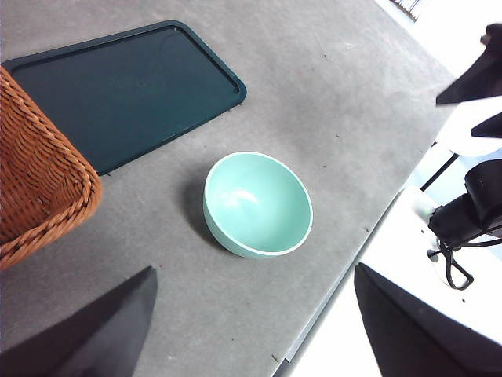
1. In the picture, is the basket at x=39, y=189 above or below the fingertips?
The basket at x=39, y=189 appears above the fingertips in the picture.
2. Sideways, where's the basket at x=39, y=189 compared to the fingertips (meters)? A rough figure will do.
0.20 meters left or so.
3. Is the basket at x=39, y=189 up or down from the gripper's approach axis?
Go down.
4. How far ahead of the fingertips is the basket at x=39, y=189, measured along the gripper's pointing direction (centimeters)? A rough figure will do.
19 centimeters more.
